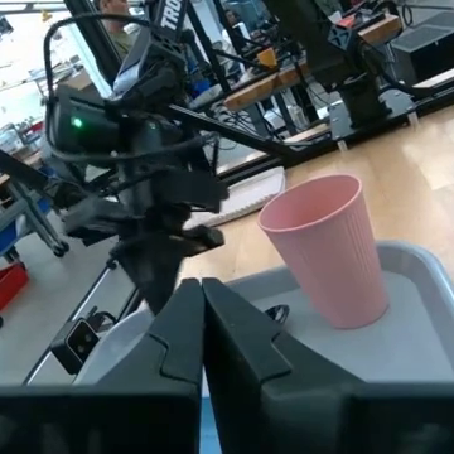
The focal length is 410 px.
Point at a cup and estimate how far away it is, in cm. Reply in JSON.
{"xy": [343, 294], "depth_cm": 31.1}
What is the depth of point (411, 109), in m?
0.628
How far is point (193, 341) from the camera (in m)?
0.070
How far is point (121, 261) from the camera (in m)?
0.398
